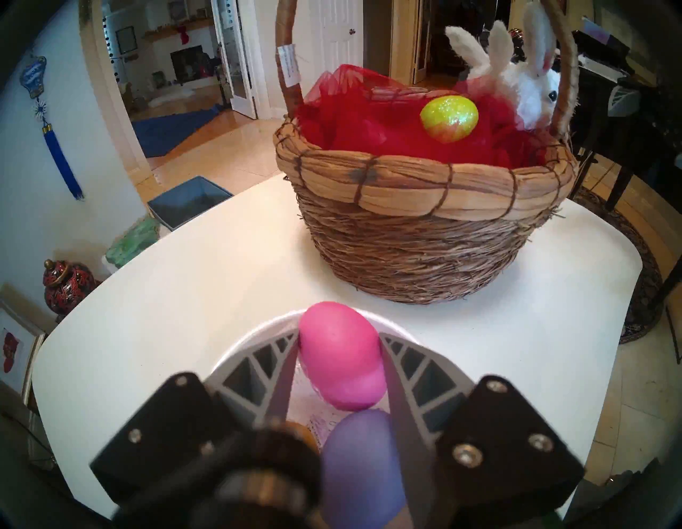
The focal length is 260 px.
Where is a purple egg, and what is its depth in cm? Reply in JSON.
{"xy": [360, 468], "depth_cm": 9.5}
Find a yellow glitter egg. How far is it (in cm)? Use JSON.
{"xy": [450, 118], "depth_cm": 17.1}
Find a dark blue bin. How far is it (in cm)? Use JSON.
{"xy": [190, 201], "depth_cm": 138.1}
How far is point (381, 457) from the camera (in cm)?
9.7
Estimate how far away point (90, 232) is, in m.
0.940
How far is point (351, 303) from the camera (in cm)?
22.6
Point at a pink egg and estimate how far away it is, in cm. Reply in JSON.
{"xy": [341, 355], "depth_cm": 12.0}
